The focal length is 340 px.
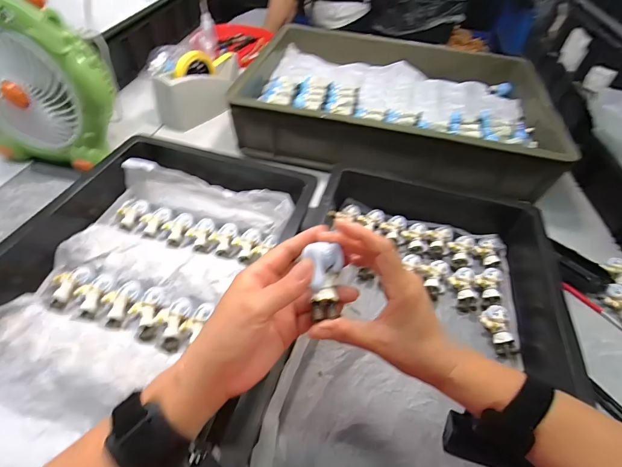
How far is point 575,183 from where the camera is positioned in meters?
0.639

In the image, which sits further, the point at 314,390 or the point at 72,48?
the point at 72,48

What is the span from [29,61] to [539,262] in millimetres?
731

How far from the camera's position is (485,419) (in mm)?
278

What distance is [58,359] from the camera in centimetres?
35.0

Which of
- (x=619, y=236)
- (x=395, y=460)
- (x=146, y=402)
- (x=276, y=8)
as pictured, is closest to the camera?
(x=146, y=402)

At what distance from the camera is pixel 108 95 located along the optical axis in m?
0.513

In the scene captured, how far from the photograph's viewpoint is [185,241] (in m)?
0.486

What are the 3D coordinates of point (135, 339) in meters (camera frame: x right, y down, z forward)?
(-0.195, 0.118, 0.377)

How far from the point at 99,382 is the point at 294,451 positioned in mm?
204

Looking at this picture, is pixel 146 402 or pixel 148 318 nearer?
pixel 146 402

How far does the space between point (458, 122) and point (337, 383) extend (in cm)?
53.1

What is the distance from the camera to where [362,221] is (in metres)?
0.534

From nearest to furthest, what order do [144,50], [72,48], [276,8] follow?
[72,48]
[144,50]
[276,8]

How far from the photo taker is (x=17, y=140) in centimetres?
56.5

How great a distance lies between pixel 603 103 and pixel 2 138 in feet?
3.304

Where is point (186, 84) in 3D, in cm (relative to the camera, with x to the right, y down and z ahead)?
(-23.4, -28.0, 63.8)

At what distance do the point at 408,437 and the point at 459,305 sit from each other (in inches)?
7.47

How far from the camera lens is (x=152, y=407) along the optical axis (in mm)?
211

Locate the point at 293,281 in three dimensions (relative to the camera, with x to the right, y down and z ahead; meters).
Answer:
(-0.013, 0.035, 0.249)

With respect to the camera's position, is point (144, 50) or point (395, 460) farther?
point (144, 50)

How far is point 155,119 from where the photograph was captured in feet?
2.328

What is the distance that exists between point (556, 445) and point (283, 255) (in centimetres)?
24.6
